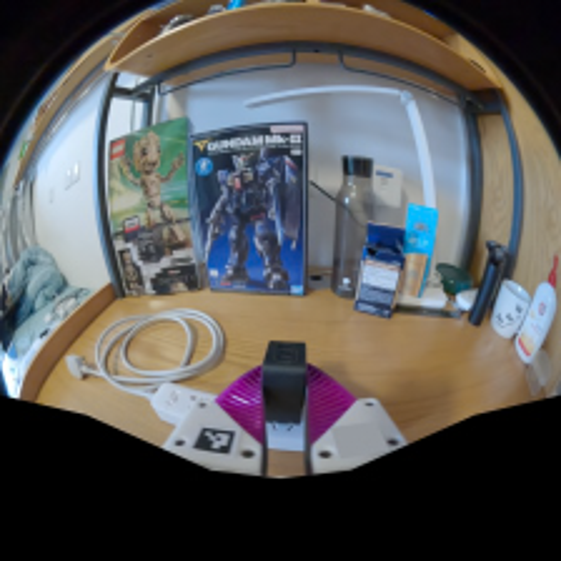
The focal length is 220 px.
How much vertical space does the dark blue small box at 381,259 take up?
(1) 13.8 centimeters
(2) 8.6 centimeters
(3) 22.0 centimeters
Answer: 1
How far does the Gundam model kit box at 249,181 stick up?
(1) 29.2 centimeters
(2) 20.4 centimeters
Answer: 1
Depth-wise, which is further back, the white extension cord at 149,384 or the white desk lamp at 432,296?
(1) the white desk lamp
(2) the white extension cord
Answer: 1
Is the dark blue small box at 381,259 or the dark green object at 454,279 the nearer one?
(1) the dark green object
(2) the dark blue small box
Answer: 2
